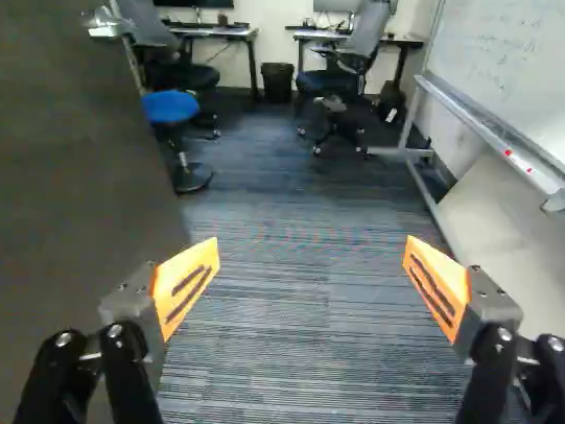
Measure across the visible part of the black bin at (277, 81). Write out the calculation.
True span ≈ 41.7 cm
Edges: (277, 63), (277, 102)
Span in pixels = 102 - 63 = 39 px
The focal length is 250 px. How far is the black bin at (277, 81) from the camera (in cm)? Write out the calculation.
Depth = focal length × true span / span in pixels = 250 × 41.7 / 39 = 267.3 cm
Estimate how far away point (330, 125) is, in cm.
221.9
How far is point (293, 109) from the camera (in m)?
2.81
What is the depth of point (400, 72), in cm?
278.7
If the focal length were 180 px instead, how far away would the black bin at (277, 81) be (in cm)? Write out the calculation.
Depth = focal length × true span / span in pixels = 180 × 41.7 / 39 = 192.5 cm
